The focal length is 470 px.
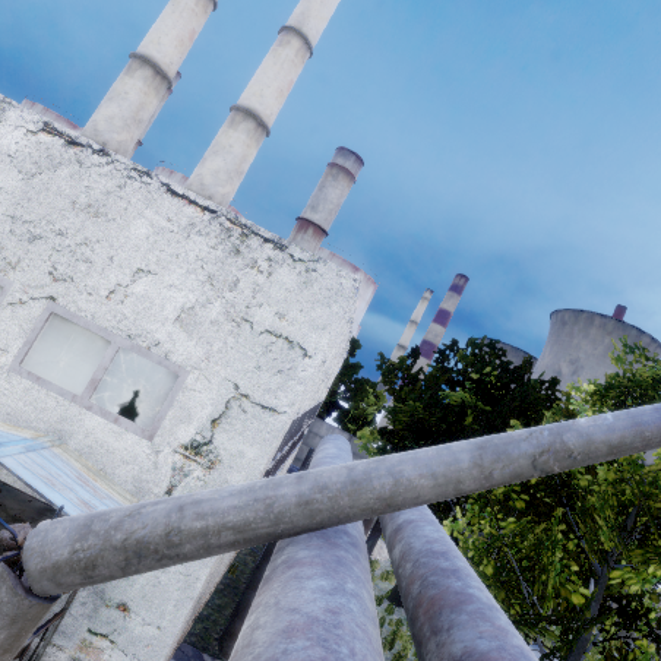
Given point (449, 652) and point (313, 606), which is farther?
point (449, 652)

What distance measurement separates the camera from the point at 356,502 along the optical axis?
245 centimetres

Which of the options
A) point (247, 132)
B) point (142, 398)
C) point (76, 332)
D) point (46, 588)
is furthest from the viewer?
point (247, 132)

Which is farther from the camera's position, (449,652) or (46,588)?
(46,588)

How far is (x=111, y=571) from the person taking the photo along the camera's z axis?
8.02 ft

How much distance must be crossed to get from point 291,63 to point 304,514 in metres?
32.7

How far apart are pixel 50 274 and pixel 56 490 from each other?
3.76 m

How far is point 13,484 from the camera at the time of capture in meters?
8.08

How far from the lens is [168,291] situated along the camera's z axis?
8.41m

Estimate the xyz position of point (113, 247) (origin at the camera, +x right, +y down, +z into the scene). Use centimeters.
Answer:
(-373, -142, 853)

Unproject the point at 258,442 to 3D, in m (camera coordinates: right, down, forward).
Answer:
(-1.19, 1.91, 8.05)

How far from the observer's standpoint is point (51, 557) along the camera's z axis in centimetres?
243

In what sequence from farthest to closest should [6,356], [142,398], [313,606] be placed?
[142,398] → [6,356] → [313,606]

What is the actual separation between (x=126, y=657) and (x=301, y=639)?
817cm

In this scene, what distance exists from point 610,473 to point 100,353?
70.3 ft

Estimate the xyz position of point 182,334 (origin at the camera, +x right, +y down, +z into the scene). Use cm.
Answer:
(-251, 8, 831)

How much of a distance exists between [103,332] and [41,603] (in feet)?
21.3

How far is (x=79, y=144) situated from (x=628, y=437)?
958cm

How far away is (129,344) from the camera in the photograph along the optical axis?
835 cm

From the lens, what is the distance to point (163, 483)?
8.01m

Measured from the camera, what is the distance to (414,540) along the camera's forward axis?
12.4 feet

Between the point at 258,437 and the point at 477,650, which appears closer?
the point at 477,650

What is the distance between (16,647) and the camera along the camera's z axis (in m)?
2.52
